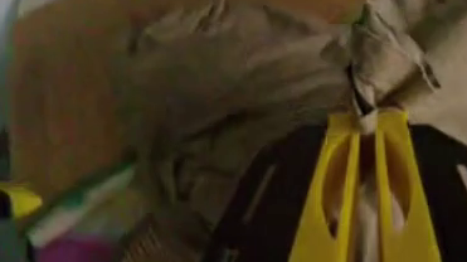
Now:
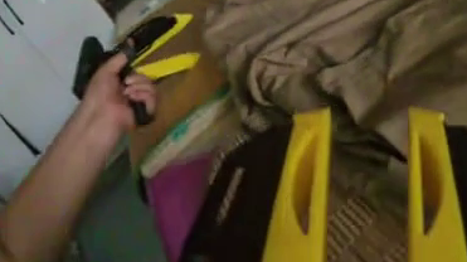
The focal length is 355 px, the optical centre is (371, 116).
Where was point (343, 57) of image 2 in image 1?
hidden
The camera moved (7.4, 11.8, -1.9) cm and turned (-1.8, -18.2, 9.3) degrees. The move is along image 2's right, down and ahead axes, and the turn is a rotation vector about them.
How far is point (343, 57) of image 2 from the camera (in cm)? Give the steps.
Same point in image 1: hidden, so can't triangulate
Estimated depth ≈ 43.7 cm
